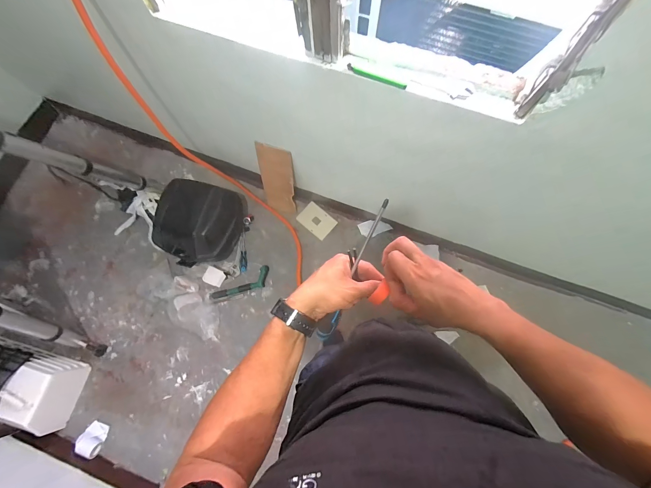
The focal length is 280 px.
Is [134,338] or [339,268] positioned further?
[134,338]

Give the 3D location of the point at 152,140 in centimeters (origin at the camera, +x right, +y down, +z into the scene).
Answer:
(-111.0, -65.9, 178.8)

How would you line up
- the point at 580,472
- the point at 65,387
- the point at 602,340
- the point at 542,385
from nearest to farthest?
the point at 580,472 < the point at 542,385 < the point at 65,387 < the point at 602,340

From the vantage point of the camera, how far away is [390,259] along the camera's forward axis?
1.222 ft

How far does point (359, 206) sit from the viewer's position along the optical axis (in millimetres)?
1425

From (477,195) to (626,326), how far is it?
1.104 meters

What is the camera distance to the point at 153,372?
55.47 inches

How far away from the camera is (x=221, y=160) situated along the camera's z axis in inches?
59.72

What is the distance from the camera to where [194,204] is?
1.291m

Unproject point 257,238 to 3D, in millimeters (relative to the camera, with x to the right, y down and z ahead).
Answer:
(-380, -27, 1564)

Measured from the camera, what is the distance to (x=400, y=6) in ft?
2.802

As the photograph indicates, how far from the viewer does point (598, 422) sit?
280mm

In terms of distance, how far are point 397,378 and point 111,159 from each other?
2197mm

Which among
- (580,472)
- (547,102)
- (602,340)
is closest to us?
(580,472)

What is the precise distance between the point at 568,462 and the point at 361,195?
1247 mm

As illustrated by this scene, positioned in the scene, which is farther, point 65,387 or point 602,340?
point 602,340

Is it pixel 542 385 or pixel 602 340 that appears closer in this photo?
pixel 542 385

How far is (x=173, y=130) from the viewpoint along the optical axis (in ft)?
4.497

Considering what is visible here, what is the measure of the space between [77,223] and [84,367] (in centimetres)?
78.7

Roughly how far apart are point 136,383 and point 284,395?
143.9cm

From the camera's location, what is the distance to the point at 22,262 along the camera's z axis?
1590 mm

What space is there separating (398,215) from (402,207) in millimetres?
55

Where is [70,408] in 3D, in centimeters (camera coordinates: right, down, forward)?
(-119.4, 77.1, 130.8)
